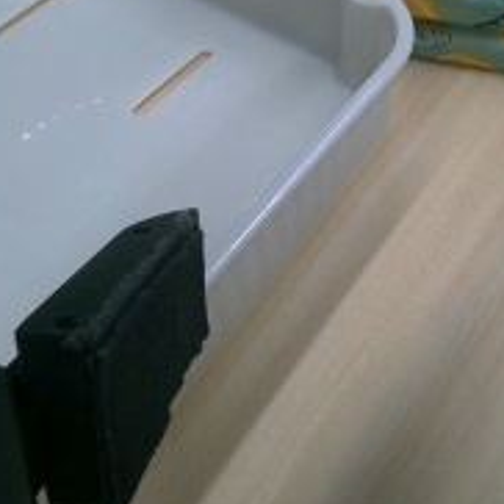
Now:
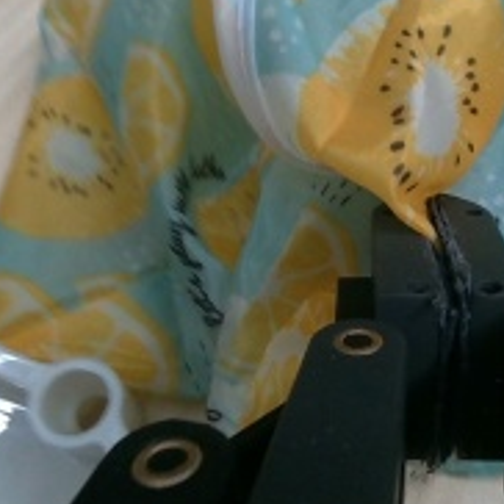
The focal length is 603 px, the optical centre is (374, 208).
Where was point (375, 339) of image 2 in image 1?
on the gripper
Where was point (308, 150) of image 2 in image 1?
out of view
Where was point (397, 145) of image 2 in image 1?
out of view
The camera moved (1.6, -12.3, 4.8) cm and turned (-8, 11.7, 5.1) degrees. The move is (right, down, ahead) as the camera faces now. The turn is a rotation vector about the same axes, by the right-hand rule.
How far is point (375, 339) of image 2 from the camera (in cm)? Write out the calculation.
In image 1: it moves with the camera, so can't triangulate
Depth ~ 7.4 cm
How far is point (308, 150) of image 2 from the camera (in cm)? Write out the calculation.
In image 1: out of view, so can't triangulate
Depth ~ 9.6 cm
